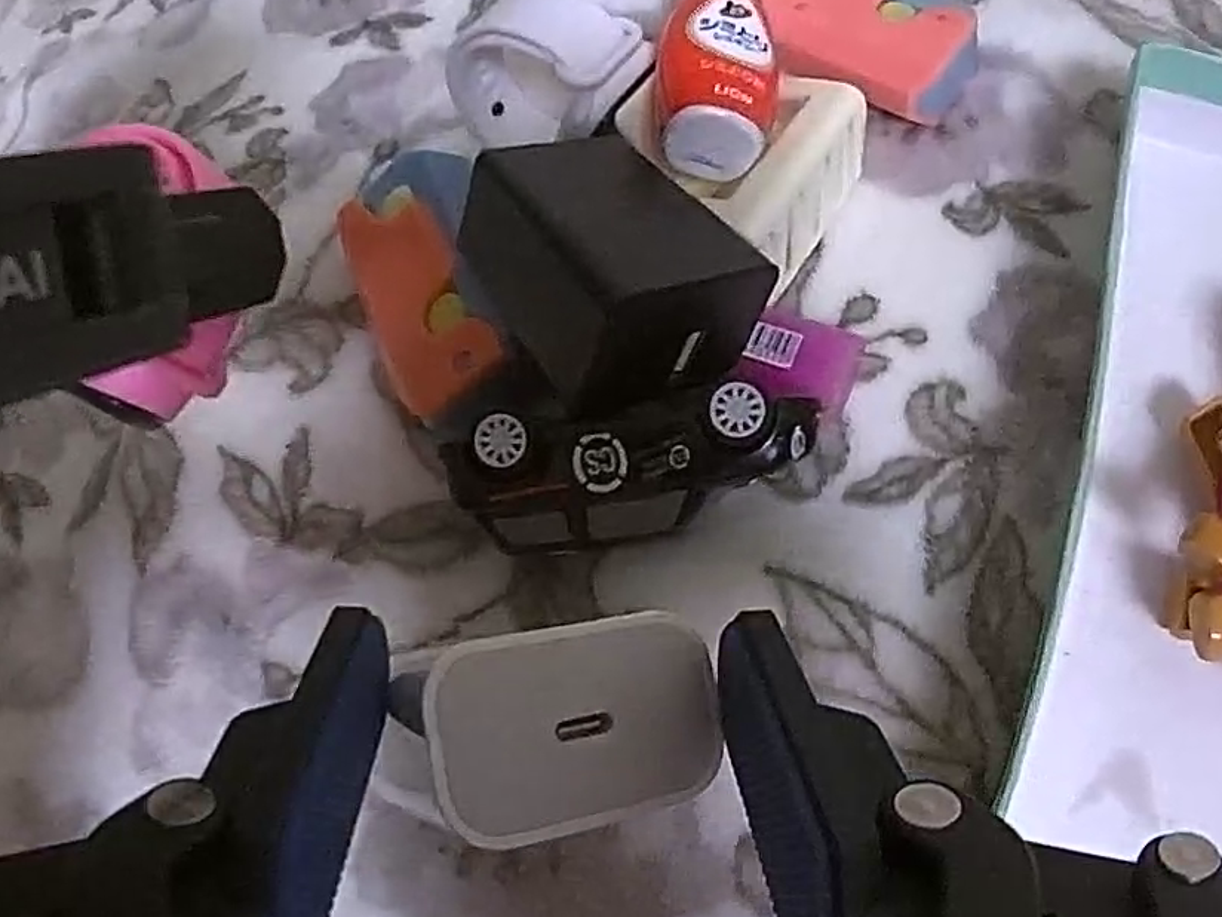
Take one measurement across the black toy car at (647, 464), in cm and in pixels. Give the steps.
Actual span ≈ 6.3 cm
Opposite edges: (444, 463), (786, 465)
Span in pixels = √((786 - 444)² + (465 - 463)²) = 342 px
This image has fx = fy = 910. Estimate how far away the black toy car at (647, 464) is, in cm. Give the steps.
Distance from the camera = focal length · actual span / span in pixels = 910 · 6.3 / 342 = 16.8 cm
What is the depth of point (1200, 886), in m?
0.06
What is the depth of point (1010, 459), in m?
0.17
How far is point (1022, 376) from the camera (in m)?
0.18
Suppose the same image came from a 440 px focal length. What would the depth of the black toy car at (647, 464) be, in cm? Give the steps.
Distance from the camera = focal length · actual span / span in pixels = 440 · 6.3 / 342 = 8.1 cm
